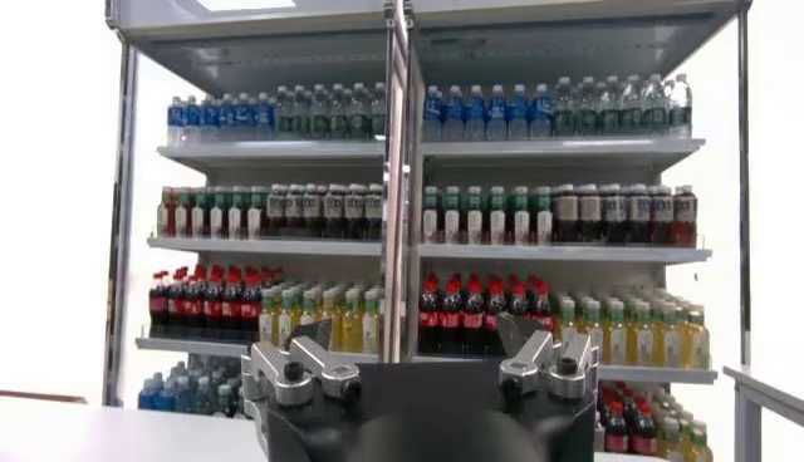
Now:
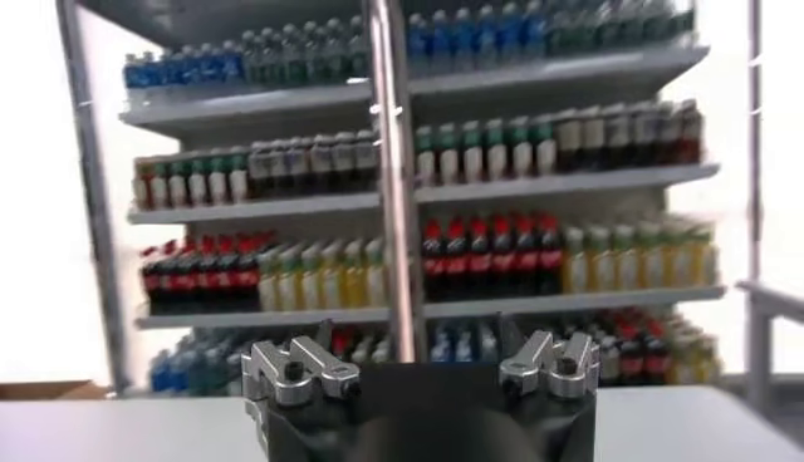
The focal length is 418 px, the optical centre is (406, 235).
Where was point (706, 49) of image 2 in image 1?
[701, 142]
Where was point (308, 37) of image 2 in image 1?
[335, 96]
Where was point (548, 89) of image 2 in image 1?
[552, 163]
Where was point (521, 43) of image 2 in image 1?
[528, 120]
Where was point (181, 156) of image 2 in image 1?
[205, 189]
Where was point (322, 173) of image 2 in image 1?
[332, 219]
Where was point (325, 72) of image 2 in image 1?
[347, 128]
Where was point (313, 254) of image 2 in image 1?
[314, 294]
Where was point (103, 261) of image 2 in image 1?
[117, 279]
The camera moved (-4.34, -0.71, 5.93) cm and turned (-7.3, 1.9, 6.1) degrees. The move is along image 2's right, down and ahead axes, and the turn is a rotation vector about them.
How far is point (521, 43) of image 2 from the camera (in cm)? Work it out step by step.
In image 1: (528, 120)
Lens distortion: small
With the camera's turn undone = (528, 120) rotated by (7.3, -1.9, -6.1) degrees = (502, 49)
Parallax in x = 502 - 521 = -19 px
Pixels from centre = 502 - 406 = 96 px
Depth = (focal length · move right - pixels from centre · move ahead) / parallax = (418 · (-4.34) - 96 · 5.93) / (-19) = (-1814.12 - 569.28) / (-19) = -2383.4 / (-19) = 125.4 cm
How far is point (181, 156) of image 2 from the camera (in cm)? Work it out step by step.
In image 1: (205, 189)
Lens distortion: small
With the camera's turn undone = (205, 189) rotated by (7.3, -1.9, -6.1) degrees = (177, 156)
Parallax in x = 177 - 181 = -4 px, too small to triangulate
Estimated depth ≈ 138.7 cm
